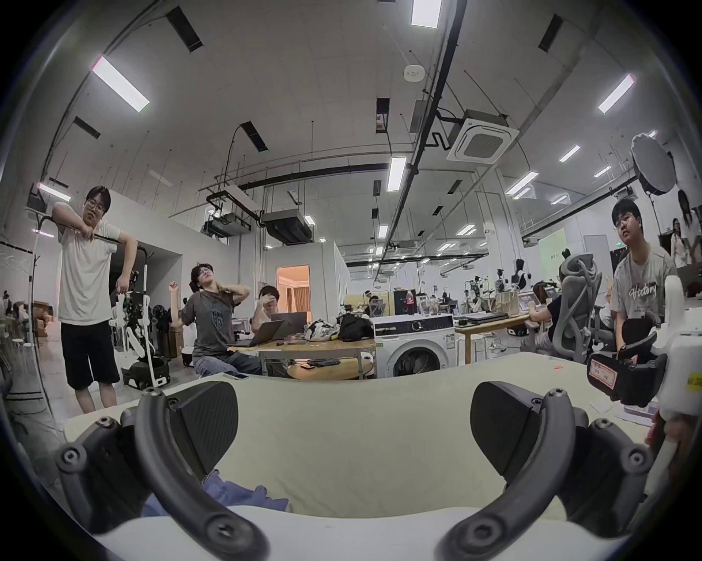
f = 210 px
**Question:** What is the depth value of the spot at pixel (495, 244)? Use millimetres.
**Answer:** 5652 mm

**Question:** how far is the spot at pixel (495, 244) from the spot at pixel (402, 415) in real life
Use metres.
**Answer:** 6.943 m

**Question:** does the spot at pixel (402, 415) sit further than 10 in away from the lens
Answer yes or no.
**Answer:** yes

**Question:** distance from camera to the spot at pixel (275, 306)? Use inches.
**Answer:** 73.2 in

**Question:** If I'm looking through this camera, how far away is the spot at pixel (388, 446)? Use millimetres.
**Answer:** 447 mm

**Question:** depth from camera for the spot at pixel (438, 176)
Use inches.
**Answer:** 253.4 in

